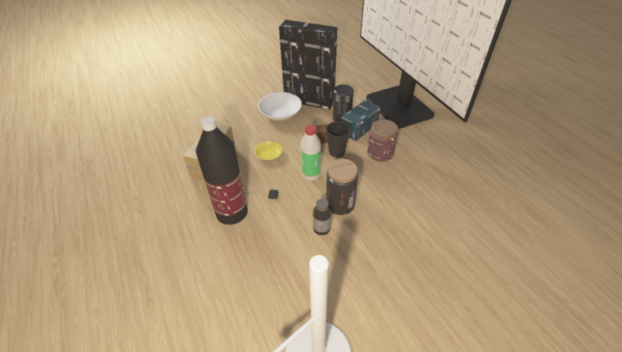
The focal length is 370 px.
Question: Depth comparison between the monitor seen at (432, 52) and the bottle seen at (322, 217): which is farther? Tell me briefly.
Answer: I'd go with the monitor.

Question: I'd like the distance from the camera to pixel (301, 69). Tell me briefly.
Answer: Somewhere near 125.1 cm.

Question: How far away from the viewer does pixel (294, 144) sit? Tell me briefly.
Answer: Close to 120.1 cm.

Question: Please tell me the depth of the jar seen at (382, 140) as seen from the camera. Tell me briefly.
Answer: 107.6 cm, roughly.

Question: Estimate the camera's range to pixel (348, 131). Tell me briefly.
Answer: Pixel (348, 131) sits about 112.5 cm away.

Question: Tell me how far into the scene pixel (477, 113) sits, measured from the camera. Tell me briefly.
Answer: Close to 130.8 cm.

